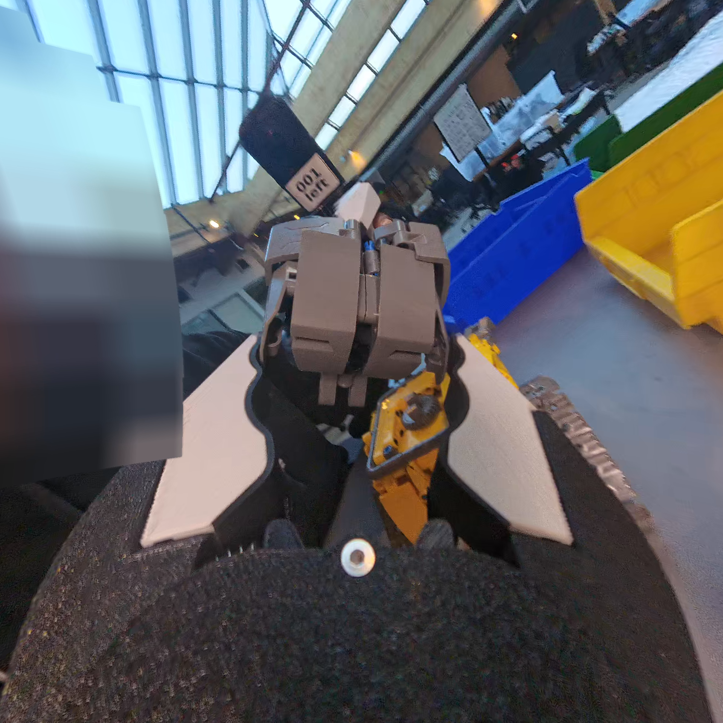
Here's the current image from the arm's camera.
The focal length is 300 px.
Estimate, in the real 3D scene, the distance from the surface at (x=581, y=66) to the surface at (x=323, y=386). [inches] 296
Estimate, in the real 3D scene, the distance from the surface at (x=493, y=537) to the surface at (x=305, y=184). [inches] 11
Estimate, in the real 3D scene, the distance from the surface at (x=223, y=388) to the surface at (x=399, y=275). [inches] 3
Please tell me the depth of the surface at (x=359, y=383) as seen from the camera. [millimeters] 147
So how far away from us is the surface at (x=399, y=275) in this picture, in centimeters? 12
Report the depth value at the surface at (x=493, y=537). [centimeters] 6
